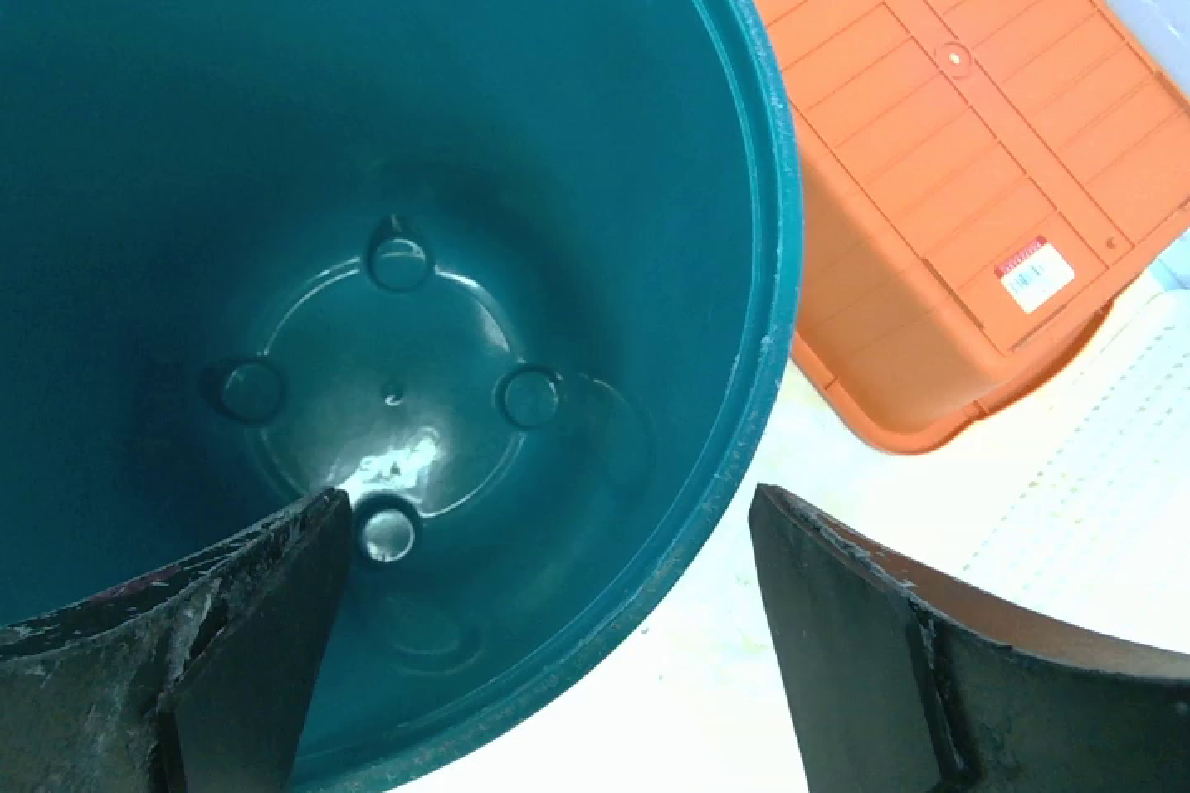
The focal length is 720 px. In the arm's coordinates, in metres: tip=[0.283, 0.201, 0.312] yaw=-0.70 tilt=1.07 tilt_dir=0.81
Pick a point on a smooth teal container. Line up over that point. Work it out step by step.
Smooth teal container: pixel (356, 244)
Going straight down, the gripper lands at: (504, 529)
Gap right in the image ≈ -0.085 m
Gap up in the image ≈ 0.156 m
Image right, in the arm's axes = (cos(yaw), sin(yaw)) = (cos(-0.70), sin(-0.70)) = (0.765, -0.644)
Image up, in the arm's axes = (-sin(yaw), cos(yaw)) = (0.644, 0.765)
Move = gap right * image right + gap up * image up = -0.085 * (0.765, -0.644) + 0.156 * (0.644, 0.765) = (0.035, 0.174) m
Target = tip + move = (0.283, 0.201) + (0.035, 0.174) = (0.318, 0.375) m
Length of the move = sqrt(0.035^2 + 0.174^2) = 0.177 m
Already lined up (within 0.02 m)? 0.177 >= 0.02, so no
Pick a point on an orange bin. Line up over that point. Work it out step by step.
Orange bin: pixel (1016, 158)
Going straight down, the gripper lands at: (504, 529)
Gap right in the image ≈ 0.282 m
Gap up in the image ≈ 0.206 m
Image right, in the arm's axes = (cos(yaw), sin(yaw)) = (cos(-0.70), sin(-0.70)) = (0.765, -0.644)
Image up, in the arm's axes = (-sin(yaw), cos(yaw)) = (0.644, 0.765)
Move = gap right * image right + gap up * image up = 0.282 * (0.765, -0.644) + 0.206 * (0.644, 0.765) = (0.348, -0.024) m
Target = tip + move = (0.283, 0.201) + (0.348, -0.024) = (0.631, 0.177) m
Length of the move = sqrt(0.348^2 + (-0.024)^2) = 0.349 m
Already lined up (within 0.02 m)? 0.349 >= 0.02, so no
